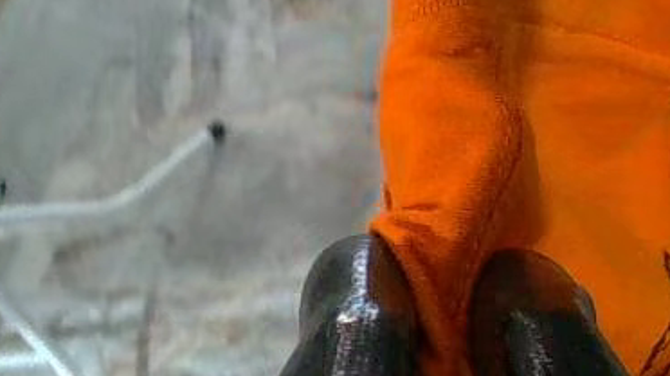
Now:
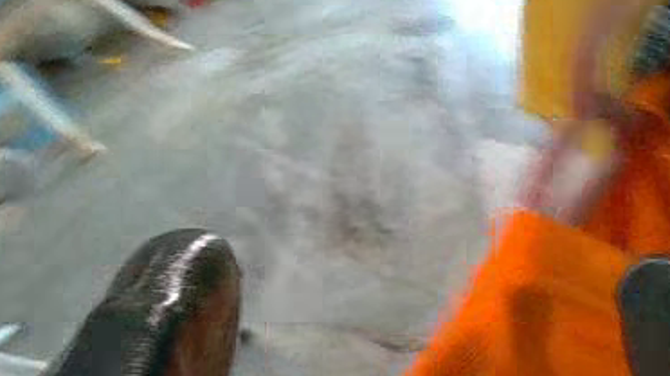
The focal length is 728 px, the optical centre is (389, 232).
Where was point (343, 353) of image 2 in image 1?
[320, 116]
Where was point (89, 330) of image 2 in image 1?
on the gripper
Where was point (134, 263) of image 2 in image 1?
on the gripper
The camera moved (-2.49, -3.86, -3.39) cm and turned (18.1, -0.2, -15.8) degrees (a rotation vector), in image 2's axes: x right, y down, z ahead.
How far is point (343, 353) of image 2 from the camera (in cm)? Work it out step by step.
In image 1: (320, 116)
Lens distortion: small
With the camera's turn undone = (320, 116) rotated by (-18.1, 0.2, 15.8) degrees = (325, 331)
Shift in y = 331 - 353 = -22 px
Pixels from centre = 331 - 232 = 99 px
Depth = (focal length · move down - pixels from centre · move ahead) / shift = (728 · (-3.86) - 99 · (-3.39)) / (-22) = (-2810.08 - (-335.61)) / (-22) = -2474.47 / (-22) = 112.5 cm
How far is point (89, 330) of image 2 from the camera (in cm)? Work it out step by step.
In image 1: it moves with the camera, so can't triangulate
Depth ≈ 7.5 cm
